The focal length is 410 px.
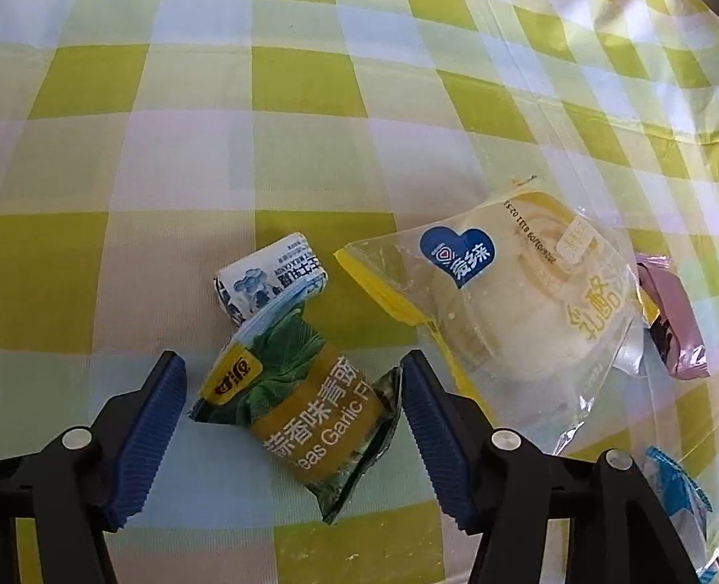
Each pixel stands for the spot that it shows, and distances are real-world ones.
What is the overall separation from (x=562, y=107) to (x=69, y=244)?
31.2 cm

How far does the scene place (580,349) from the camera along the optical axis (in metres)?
0.11

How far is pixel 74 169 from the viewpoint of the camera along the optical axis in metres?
0.13

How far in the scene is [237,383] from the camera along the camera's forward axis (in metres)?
0.10

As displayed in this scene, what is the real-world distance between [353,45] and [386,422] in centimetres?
20.3

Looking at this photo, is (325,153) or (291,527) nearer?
(291,527)

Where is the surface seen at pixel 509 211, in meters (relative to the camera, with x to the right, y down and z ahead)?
(0.051, -0.026, 0.129)

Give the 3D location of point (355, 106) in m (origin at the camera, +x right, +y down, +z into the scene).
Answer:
(0.000, -0.090, 0.186)

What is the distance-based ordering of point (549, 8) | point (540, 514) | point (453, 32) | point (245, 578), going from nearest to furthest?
point (540, 514) < point (245, 578) < point (453, 32) < point (549, 8)

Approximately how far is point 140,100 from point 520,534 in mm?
204

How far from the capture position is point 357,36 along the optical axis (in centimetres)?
21.1

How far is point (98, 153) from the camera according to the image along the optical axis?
0.14 m

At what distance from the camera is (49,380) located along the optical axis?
101mm

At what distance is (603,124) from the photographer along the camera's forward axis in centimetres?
26.4

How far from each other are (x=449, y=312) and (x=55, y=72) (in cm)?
21.2

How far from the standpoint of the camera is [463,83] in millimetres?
223

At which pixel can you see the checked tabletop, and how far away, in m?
(226, 96), 0.166 m

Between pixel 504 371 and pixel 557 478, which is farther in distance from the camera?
pixel 504 371
